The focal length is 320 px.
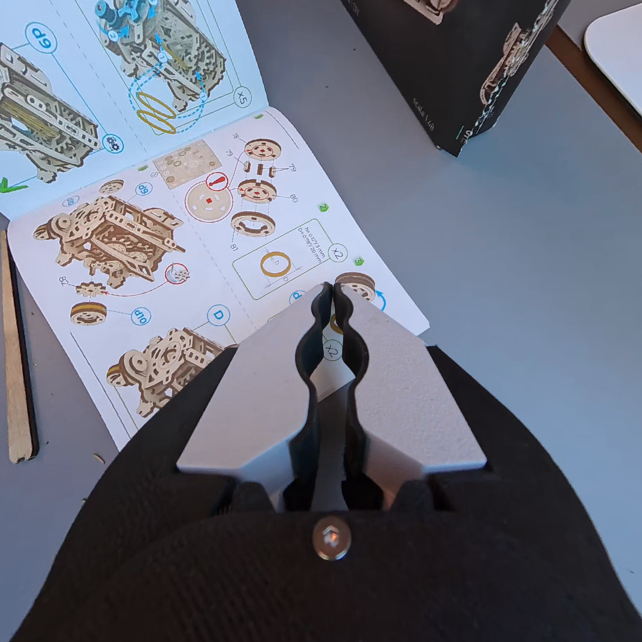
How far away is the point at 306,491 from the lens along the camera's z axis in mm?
135

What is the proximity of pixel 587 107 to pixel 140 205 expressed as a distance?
10.49 inches

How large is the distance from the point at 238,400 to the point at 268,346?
22 mm

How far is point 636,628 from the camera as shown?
0.043 metres

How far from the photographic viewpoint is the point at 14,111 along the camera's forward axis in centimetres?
14.1

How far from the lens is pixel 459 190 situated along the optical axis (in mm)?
172

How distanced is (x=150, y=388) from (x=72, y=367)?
0.114 feet

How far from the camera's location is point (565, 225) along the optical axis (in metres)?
0.168

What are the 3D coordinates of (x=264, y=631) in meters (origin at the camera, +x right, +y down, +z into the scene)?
(-0.007, 0.040, 0.043)

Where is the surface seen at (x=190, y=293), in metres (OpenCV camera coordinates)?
(-0.060, -0.013, 0.153)

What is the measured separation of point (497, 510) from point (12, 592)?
17.1 cm

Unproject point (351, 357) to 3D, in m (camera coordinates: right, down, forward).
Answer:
(0.011, 0.012, 0.109)

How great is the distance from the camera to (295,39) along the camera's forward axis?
195 mm

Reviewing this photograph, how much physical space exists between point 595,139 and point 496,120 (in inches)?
2.65

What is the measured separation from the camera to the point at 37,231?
15.7cm

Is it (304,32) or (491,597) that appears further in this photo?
(304,32)

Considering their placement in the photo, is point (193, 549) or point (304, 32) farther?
point (304, 32)

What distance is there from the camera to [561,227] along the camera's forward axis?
16.8cm

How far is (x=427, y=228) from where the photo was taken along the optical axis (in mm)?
166

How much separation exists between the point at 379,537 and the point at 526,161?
210mm
